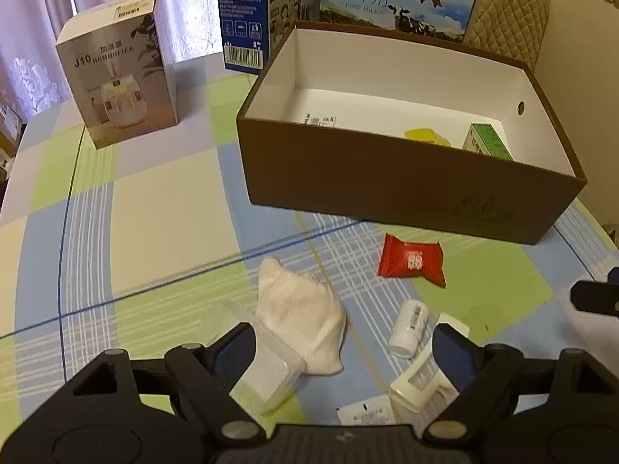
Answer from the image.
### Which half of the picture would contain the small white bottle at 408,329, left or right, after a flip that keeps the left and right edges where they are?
Right

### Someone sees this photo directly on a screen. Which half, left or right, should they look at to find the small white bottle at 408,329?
Right

